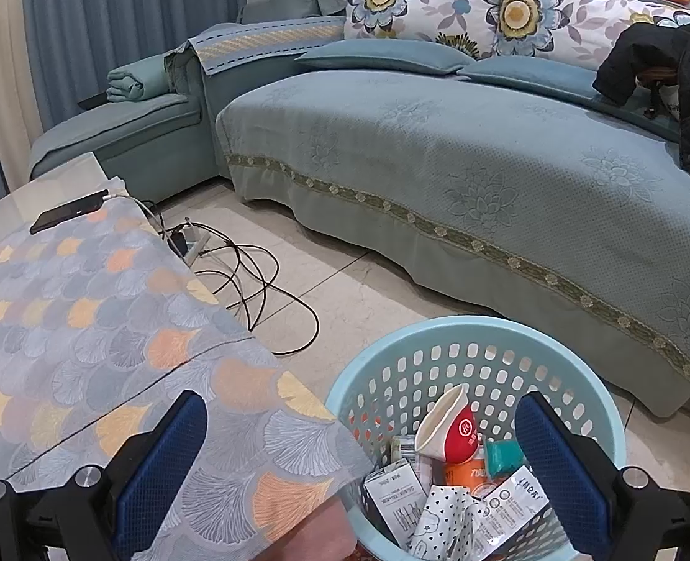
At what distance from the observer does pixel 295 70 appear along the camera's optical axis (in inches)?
51.13

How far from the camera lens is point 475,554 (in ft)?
0.946

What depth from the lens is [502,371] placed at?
39.4cm

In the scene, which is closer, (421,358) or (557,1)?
(421,358)

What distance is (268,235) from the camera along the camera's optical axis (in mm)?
1192

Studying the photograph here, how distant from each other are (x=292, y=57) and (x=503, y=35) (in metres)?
0.764

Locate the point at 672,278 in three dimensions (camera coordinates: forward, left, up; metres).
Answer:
(0.441, -0.515, 0.008)

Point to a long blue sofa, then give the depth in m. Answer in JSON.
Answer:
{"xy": [489, 187], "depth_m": 0.644}

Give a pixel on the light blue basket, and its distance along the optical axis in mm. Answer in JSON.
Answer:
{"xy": [582, 368], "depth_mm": 316}

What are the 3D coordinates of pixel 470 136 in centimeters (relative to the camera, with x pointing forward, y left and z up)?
(64.4, -22.8, 26.6)

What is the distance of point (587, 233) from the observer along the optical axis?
21.24 inches

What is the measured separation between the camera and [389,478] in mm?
363

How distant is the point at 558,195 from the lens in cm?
55.2

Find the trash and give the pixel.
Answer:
(459, 478)

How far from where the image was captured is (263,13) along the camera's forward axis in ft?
6.057

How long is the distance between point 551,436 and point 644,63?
2.843 ft

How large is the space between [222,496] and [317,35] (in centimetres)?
160.1

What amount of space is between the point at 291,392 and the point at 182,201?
1433mm

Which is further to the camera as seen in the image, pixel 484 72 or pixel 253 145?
pixel 253 145

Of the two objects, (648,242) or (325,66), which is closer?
(648,242)
